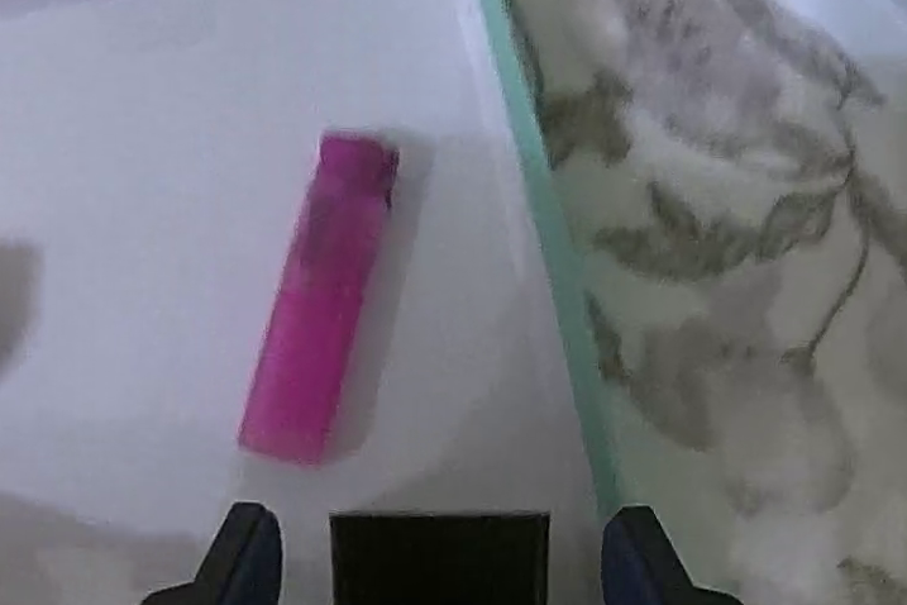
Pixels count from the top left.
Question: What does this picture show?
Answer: A pink lighter-like object lies on a white surface with a green edge, next to a floral-patterned surface, with the gripper's two fingers at the bottom of the view.

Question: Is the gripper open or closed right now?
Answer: The gripper is open.

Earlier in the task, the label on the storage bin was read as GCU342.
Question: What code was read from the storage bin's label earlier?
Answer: The storage bin's label was read as GCU342.

Question: teleop here, will the pink lighter at (327, 300) fit between the pads at 5.1 centimetres open? Reply YES or NO.
Answer: YES

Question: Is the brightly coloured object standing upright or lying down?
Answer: Lying down

